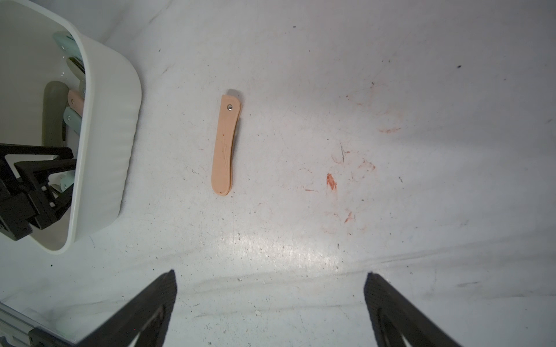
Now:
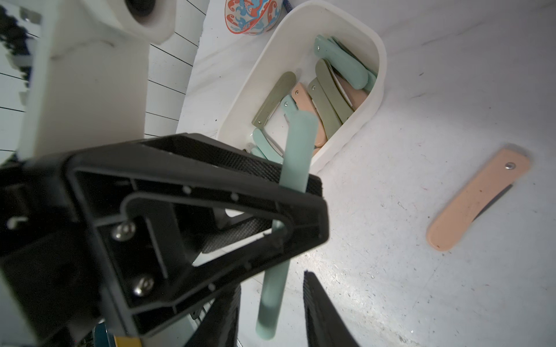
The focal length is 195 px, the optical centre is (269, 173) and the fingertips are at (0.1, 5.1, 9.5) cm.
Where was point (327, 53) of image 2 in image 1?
[70, 52]
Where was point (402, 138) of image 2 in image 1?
[171, 113]
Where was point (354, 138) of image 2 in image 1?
[139, 128]
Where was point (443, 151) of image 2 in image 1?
[198, 112]
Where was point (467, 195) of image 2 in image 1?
[218, 142]
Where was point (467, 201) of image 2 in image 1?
[220, 147]
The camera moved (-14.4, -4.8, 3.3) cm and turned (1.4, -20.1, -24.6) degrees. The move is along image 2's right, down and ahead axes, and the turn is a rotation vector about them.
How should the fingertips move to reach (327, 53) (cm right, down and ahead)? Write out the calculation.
Same point in image 1: (70, 52)
Lens distortion: small
Without the rotation = (70, 52) rotated by (-1.4, 20.1, 24.6) degrees = (225, 36)
Parallax in x = 225 - 327 = -102 px
Pixels from centre = 225 - 269 = -44 px
Depth = (focal length * move right - pixels from centre * move ahead) / parallax = (195 * (-14.4) - (-44) * 3.3) / (-102) = (-2808 - (-145.2)) / (-102) = -2662.8 / (-102) = 26.1 cm
Right of the camera ≈ 7.7 cm
Down from the camera ≈ -15.0 cm
From the fingertips = (right, down, depth) - fingertips = (7.7, -15.0, 26.1) - (0.1, 5.1, 9.5) = (7.6, -20.1, 16.6) cm
Would the fingertips close on that exact spot? no
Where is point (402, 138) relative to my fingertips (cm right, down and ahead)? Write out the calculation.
Same point in image 1: (171, 113)
Lens distortion: small
Without the rotation = (171, 113) rotated by (-1.4, 20.1, 24.6) degrees = (274, 104)
Parallax in x = 274 - 402 = -128 px
Pixels from centre = 274 - 269 = 5 px
Depth = (focal length * move right - pixels from centre * move ahead) / parallax = (195 * (-14.4) - 5 * 3.3) / (-128) = (-2808 - 16.5) / (-128) = -2824.5 / (-128) = 22.1 cm
Right of the camera ≈ 15.1 cm
Down from the camera ≈ -3.7 cm
From the fingertips = (right, down, depth) - fingertips = (15.1, -3.7, 22.1) - (0.1, 5.1, 9.5) = (15.0, -8.8, 12.6) cm
Would the fingertips close on that exact spot? no
